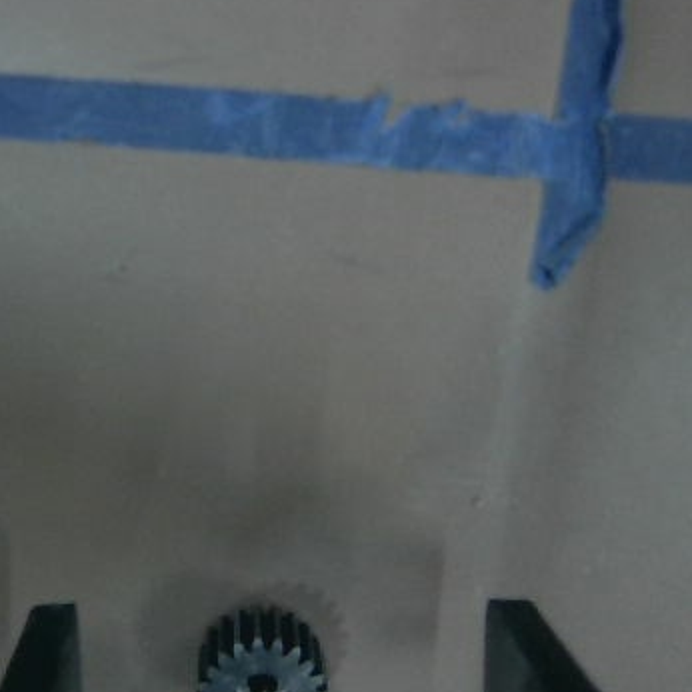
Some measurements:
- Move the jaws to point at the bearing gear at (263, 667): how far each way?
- Left by 0.3 cm, then down by 0.2 cm.
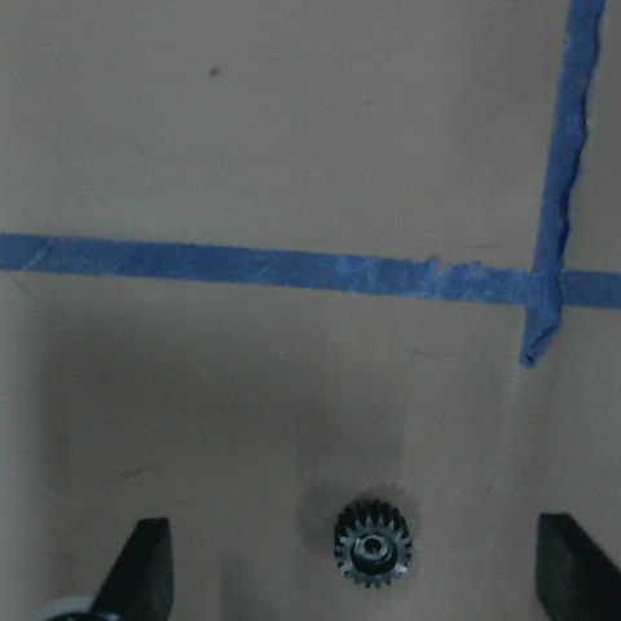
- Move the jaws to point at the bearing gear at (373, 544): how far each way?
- Right by 0.7 cm, then down by 1.0 cm.
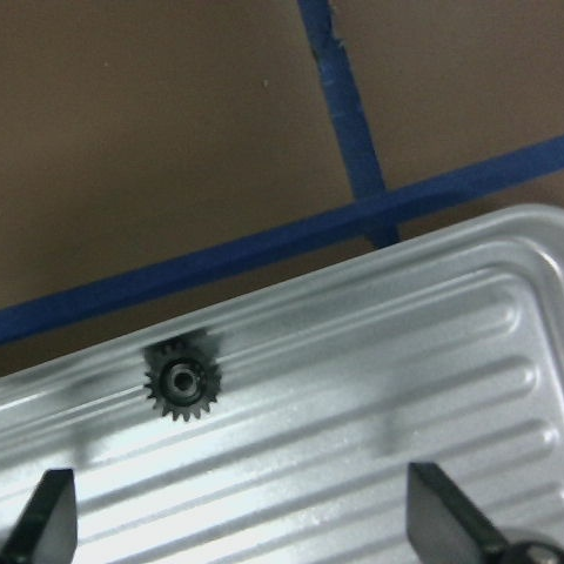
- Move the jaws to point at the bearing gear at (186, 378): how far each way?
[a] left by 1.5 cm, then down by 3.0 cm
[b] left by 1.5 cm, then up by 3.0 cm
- [b]
